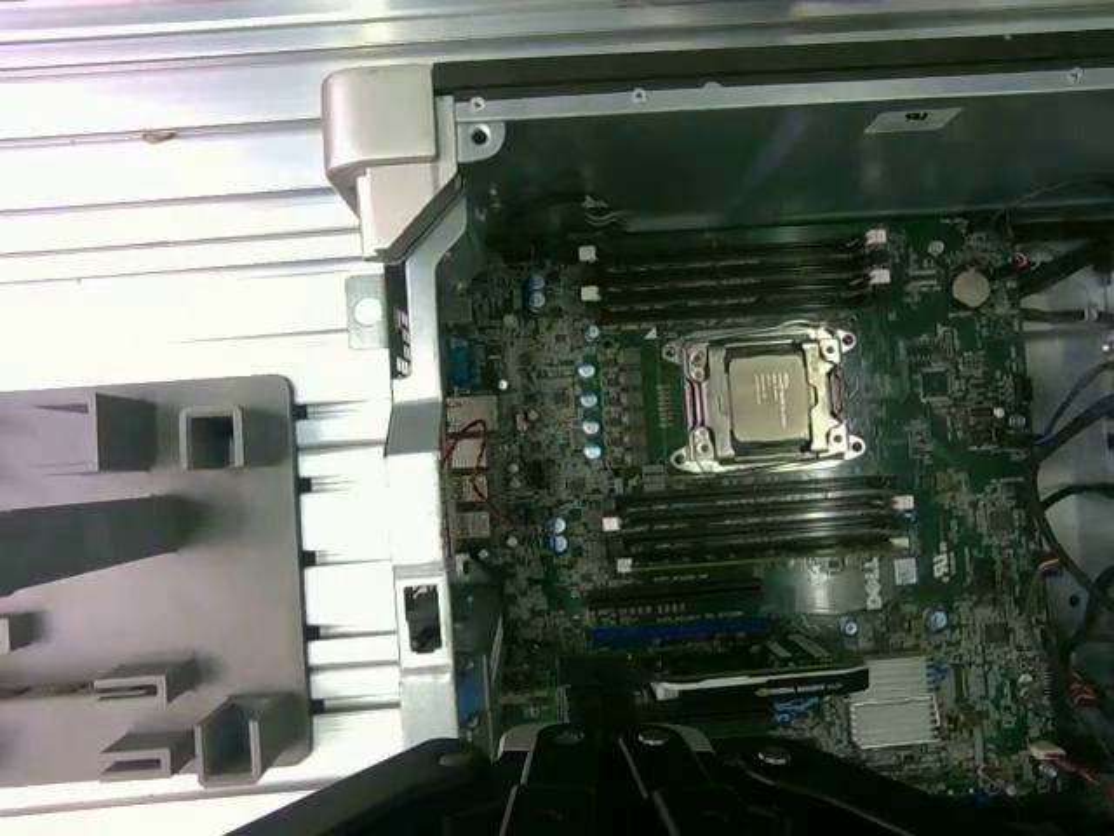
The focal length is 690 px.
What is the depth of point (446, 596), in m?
0.20
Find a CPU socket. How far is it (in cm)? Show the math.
Position in the image: (763, 387)
Endpoints: (687, 404), (843, 392)
Span in pixels = sqrt((843 - 687)**2 + (404 - 392)**2) = 156 px
Actual span ~ 8.2 cm
Distance = focal length * actual span / span in pixels = 690 * 8.2 / 156 = 36.3 cm
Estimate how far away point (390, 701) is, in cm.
37.0
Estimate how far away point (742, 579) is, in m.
0.36
